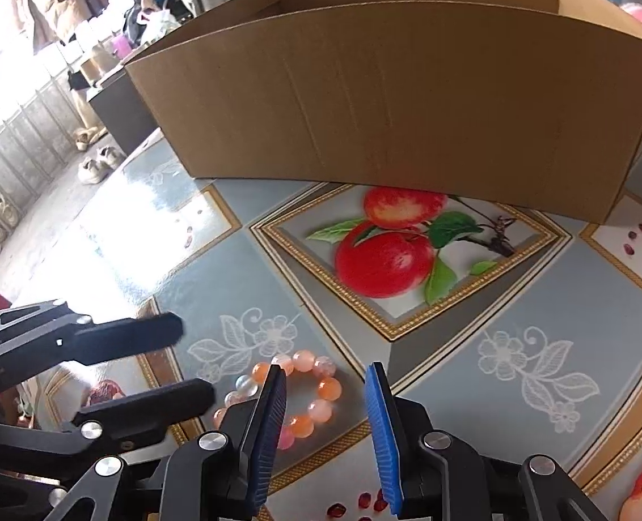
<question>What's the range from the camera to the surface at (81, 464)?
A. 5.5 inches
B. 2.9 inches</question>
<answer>B</answer>
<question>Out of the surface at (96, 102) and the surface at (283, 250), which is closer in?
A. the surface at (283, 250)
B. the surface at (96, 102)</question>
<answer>A</answer>
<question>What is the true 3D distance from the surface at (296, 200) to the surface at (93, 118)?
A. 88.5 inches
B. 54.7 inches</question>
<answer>A</answer>
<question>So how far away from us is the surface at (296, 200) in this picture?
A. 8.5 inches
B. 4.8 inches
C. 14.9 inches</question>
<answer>A</answer>
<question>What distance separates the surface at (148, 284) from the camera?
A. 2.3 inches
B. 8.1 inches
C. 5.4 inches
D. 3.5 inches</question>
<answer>B</answer>
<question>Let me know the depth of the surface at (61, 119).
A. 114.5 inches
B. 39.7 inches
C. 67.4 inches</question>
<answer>C</answer>
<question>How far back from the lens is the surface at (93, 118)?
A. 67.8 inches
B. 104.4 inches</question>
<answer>A</answer>
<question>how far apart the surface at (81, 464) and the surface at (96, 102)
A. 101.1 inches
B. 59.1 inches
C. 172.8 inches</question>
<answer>B</answer>
